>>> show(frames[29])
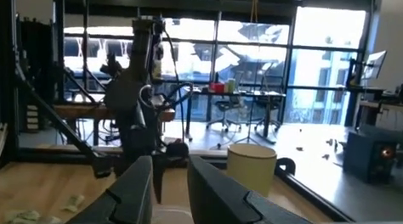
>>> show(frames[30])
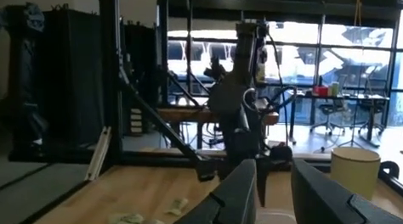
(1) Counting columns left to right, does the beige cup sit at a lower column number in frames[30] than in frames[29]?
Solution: no
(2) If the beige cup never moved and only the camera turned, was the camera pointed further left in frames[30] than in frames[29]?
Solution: yes
